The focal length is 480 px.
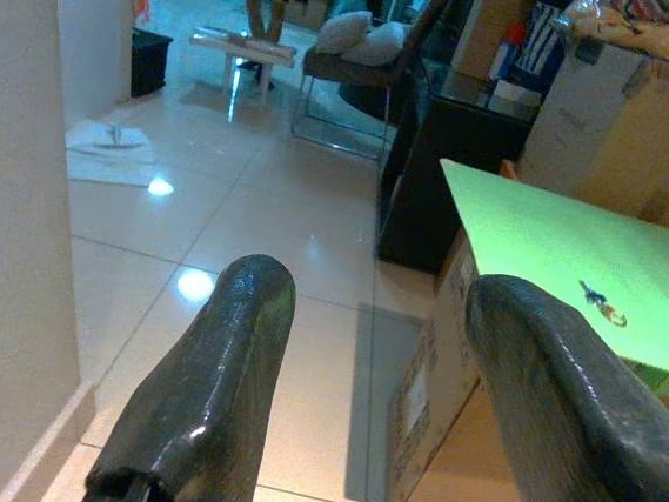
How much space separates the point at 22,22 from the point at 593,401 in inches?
21.30

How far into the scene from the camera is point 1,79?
0.43 meters

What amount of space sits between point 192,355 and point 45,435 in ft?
2.71

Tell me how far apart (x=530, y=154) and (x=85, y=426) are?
1092mm

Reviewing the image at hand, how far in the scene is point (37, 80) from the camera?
18.81 inches

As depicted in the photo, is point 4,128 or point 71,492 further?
point 71,492

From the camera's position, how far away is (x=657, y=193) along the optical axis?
0.90 meters

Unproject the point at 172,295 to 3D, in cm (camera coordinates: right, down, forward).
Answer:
(-38.7, 10.7, 114.7)

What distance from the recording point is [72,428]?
0.78m

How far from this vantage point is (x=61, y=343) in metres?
0.70

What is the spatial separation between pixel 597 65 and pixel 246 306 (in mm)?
1092

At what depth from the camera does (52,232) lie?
586 mm

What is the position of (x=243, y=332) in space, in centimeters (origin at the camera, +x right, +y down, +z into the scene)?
(-1.3, 1.2, 7.2)

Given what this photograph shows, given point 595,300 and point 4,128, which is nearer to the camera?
point 4,128

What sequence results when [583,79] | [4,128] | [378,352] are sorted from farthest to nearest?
[378,352] → [583,79] → [4,128]

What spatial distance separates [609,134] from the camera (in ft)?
2.79

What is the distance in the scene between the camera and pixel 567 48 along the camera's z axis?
107.2cm

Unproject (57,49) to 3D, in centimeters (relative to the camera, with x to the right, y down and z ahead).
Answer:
(-28.8, -20.8, 49.4)

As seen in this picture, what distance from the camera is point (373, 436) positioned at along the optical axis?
986 mm

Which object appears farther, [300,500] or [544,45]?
[544,45]

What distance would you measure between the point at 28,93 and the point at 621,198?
0.96 m

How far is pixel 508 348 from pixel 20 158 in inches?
21.38

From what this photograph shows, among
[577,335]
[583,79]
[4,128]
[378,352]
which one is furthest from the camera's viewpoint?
[378,352]
